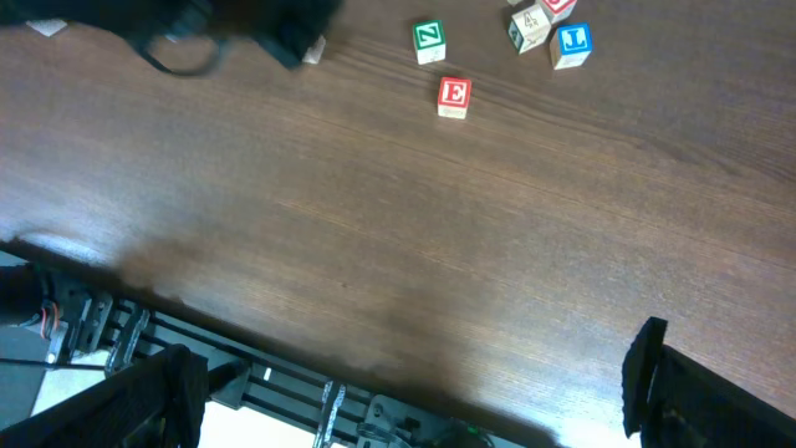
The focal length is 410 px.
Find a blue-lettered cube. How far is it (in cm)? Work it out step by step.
Pixel: (570, 44)
Endpoints: (567, 25), (574, 66)
Span in the image = √((574 - 567)² + (66 - 25)²) = 42 px
Physical span ≈ 4.0 cm
Distance = focal length · physical span / span in the image = 410 · 4.0 / 42 = 39.0 cm
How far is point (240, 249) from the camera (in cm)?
45.0
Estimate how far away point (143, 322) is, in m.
0.430
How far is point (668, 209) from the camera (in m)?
0.408
